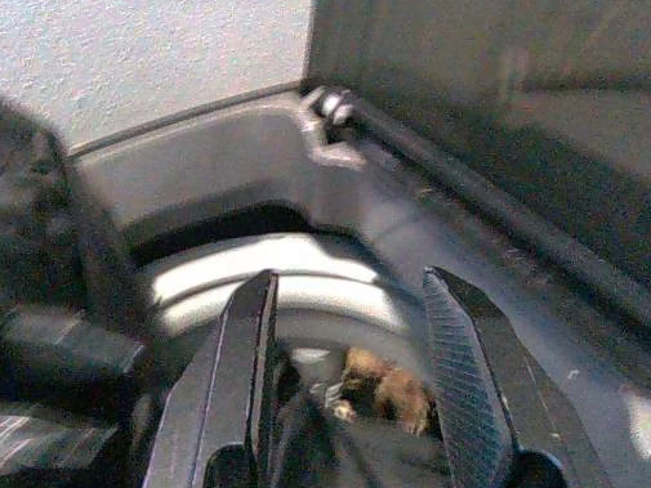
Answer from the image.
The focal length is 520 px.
Question: Need depth of the spot at column 145, row 144 from the camera. Answer in m. Roughly is fine. Leave out the unit.
Answer: 0.38

Question: At what distance from the camera does the spot at column 495, row 213 appear? Answer in m. Roughly is fine. Leave out the unit.
Answer: 0.30

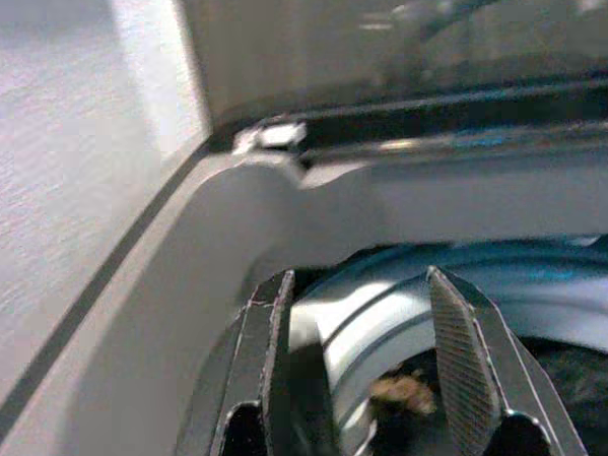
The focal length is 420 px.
Question: Need depth of the spot at column 359, row 180 from the camera. Answer in m. Roughly is fine. Leave out the unit.
Answer: 0.27

Question: At what distance from the camera does the spot at column 86, row 294 appear? Answer in m. Roughly is fine. Leave out the unit.
Answer: 0.17

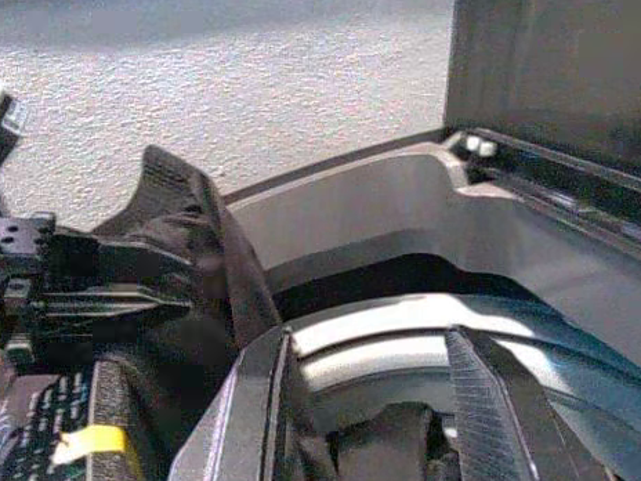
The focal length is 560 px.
Question: Need depth of the spot at column 364, row 15 from the camera. Answer in m. Roughly is fine. Leave out the unit.
Answer: 0.58

Question: At what distance from the camera does the spot at column 627, row 14 appear? Answer in m. Roughly is fine. Leave out the unit.
Answer: 0.31

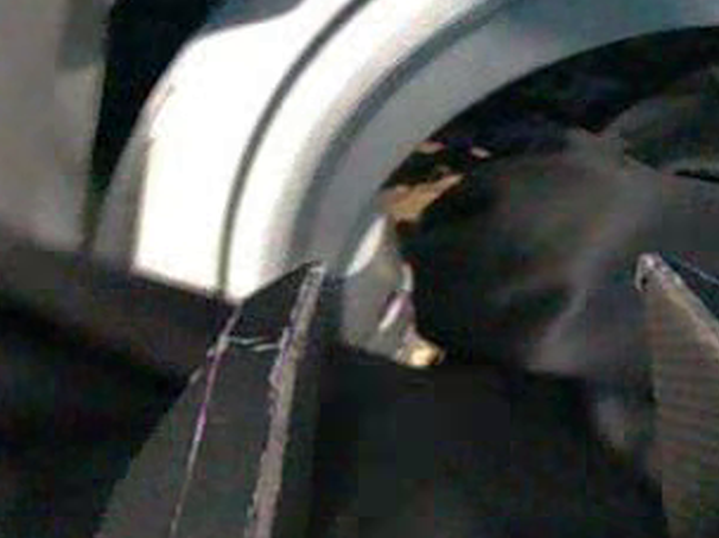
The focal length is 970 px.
Question: Need depth of the spot at column 202, row 31 from the camera. Answer in m. Roughly is fine. Leave out the unit.
Answer: 0.36

Question: At what distance from the camera does the spot at column 312, row 105 appear? Answer in m. Roughly is fine. Leave out the unit.
Answer: 0.38

